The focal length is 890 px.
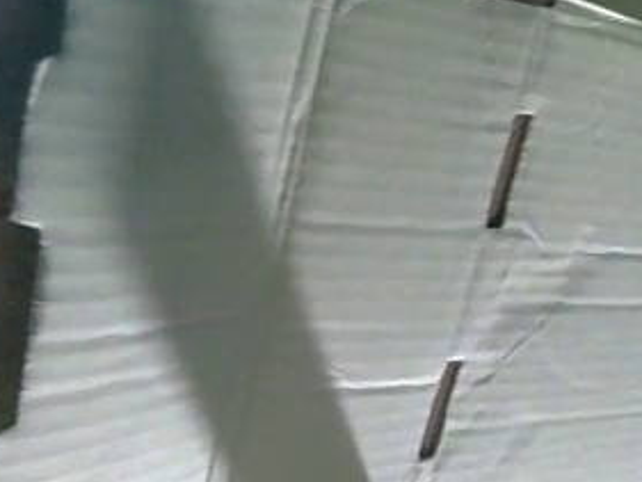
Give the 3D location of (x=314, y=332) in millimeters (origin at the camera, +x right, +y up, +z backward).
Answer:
(-1, -15, -144)

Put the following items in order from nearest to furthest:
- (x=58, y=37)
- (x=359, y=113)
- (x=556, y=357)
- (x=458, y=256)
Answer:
(x=58, y=37) < (x=359, y=113) < (x=458, y=256) < (x=556, y=357)

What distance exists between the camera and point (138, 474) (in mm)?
134

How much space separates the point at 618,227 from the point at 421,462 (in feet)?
0.195

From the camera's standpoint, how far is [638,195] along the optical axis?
179 mm

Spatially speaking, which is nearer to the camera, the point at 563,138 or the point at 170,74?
the point at 170,74

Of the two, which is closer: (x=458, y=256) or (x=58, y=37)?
(x=58, y=37)

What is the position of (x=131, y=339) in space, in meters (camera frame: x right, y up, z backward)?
(-0.027, -0.014, -0.125)

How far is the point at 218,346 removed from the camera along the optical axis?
0.441 feet

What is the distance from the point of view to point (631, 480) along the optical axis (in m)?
0.214

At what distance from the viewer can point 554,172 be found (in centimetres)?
16.4

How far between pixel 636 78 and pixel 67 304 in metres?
0.111

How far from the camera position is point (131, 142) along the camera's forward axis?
115 mm

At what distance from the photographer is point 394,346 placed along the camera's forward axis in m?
0.156

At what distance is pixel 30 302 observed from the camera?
0.376 feet

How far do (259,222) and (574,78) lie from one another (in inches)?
2.53

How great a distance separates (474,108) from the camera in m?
0.148

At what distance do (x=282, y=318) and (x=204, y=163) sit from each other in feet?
0.099

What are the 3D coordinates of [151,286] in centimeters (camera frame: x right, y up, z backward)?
(-2.4, -0.6, -12.4)

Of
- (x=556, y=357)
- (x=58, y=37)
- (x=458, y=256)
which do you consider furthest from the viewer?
(x=556, y=357)

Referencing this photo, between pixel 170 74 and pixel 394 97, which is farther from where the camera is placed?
pixel 394 97

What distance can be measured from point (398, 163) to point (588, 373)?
0.075m

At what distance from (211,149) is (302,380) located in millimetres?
44
